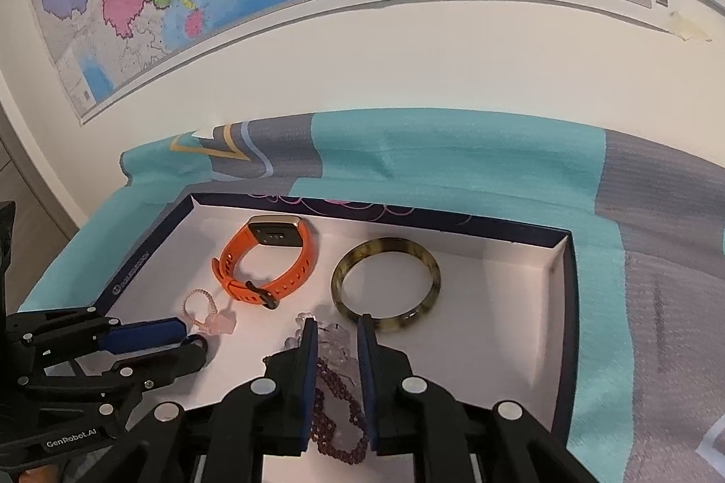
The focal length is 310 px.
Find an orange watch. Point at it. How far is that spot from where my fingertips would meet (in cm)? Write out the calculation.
Where the fingertips would meet: pixel (337, 336), depth ≈ 12.9 cm
Orange watch: pixel (263, 229), depth ≈ 21.6 cm
Ahead = object depth - fingertip depth = 21.6 - 12.9 = 8.7 cm
Right of the fingertips ≈ -5.1 cm
Down from the fingertips ≈ -5.1 cm
Distance = √(ahead² + right² + down²) = √(8.7² + (-5.1)² + (-5.1)²) = 11.3 cm
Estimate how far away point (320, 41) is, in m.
0.226
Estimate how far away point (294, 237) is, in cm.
21.1
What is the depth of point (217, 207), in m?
0.262
